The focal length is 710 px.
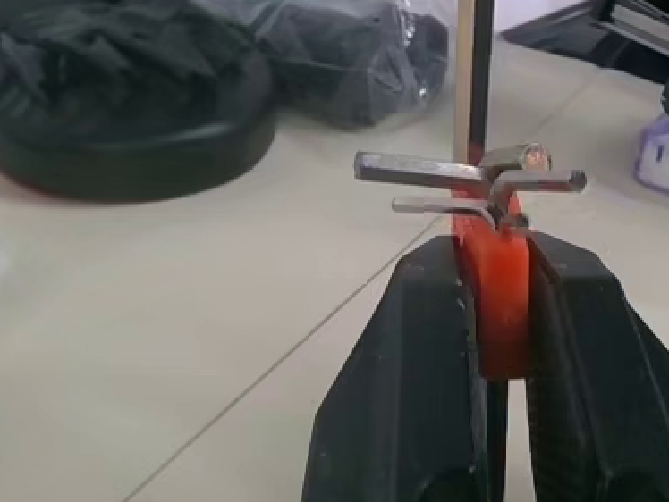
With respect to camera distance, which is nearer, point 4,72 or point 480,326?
point 480,326

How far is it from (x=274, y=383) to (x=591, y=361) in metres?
0.272

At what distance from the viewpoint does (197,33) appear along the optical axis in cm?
48.7

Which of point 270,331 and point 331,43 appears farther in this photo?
point 331,43

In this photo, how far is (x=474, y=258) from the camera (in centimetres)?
8.6

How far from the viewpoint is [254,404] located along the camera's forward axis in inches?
12.58

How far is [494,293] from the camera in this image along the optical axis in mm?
83

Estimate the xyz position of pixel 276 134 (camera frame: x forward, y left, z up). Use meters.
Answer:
(0.533, 0.043, 0.087)

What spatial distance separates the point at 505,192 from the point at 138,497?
235 mm

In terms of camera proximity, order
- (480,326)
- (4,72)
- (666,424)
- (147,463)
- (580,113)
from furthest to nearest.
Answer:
(580,113), (4,72), (147,463), (480,326), (666,424)

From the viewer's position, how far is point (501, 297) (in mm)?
83

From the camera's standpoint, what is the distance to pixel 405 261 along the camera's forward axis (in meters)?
0.088

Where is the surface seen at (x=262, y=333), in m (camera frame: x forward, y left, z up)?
(0.356, 0.034, -0.040)

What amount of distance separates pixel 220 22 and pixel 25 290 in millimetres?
240

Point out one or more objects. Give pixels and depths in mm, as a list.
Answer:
- holder (492, 277): 83 mm

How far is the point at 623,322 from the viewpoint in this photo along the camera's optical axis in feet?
0.232

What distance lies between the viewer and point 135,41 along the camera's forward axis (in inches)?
17.90

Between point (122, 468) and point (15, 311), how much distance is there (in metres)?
0.115
